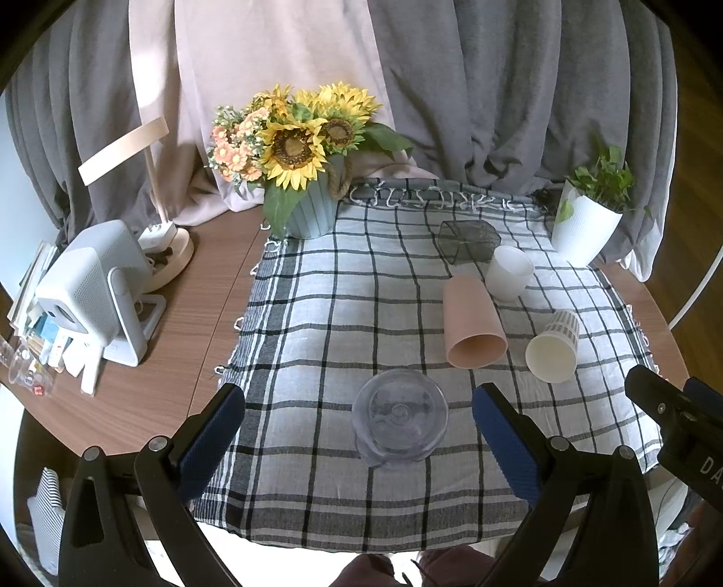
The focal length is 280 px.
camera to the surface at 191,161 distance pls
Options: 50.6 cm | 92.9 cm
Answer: 50.6 cm
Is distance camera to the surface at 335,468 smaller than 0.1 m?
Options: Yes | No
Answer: No
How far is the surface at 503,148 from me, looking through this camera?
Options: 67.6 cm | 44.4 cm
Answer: 44.4 cm
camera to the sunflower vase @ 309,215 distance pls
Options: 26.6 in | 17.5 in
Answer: 17.5 in
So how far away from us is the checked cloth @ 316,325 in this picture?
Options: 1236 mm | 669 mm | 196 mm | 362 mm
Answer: 362 mm
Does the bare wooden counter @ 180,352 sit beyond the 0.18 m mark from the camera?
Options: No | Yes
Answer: Yes
